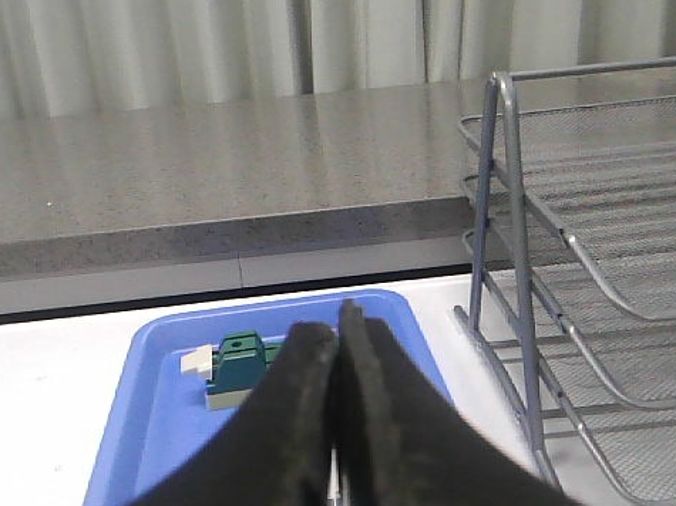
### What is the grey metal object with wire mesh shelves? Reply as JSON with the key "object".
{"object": "rack"}

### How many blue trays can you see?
Just one

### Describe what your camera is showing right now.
A blue tray holding a dark green and white object sits on a white surface beside a grey metal mesh rack, with a speckled ledge and pale curtains behind and my dark gripper in front.

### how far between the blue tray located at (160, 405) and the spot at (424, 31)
approx. 0.890 metres

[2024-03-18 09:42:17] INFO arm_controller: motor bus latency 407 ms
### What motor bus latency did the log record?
The log recorded a motor bus latency of 407 ms.

